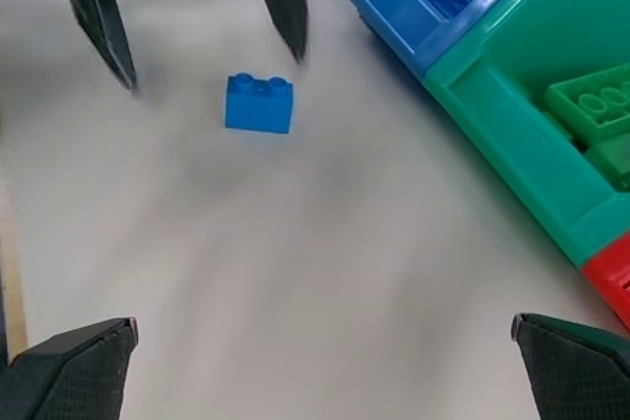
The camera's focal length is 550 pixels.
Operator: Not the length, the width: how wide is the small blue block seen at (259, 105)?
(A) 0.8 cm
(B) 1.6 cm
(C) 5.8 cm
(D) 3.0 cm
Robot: (D)
